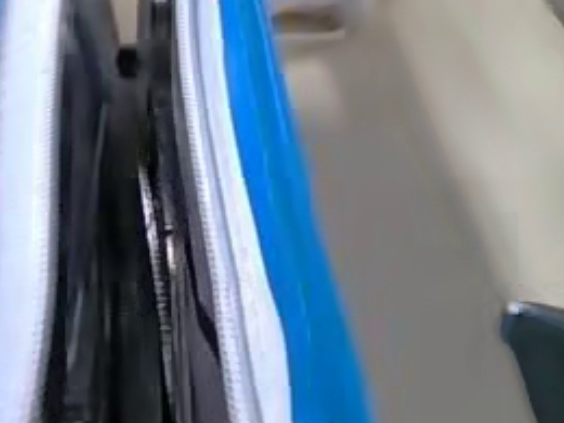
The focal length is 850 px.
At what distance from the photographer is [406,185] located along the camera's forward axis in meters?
0.20

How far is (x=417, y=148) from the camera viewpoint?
215 mm

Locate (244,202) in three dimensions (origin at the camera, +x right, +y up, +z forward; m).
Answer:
(-0.004, 0.001, 0.088)

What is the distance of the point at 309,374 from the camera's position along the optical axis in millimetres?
72

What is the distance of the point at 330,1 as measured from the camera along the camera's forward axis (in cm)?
25.5

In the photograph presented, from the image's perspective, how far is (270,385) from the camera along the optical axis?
7.2 cm

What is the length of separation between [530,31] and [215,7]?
0.16 metres

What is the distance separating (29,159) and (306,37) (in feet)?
0.56

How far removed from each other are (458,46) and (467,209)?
0.07m

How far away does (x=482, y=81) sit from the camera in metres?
0.24

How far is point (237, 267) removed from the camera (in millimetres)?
82

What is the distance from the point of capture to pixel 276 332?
76 mm

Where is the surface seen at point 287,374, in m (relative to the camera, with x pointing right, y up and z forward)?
(0.000, -0.014, 0.073)

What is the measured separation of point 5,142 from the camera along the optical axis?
3.41 inches

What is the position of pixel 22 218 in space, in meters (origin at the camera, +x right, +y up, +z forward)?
(-0.024, -0.001, 0.078)
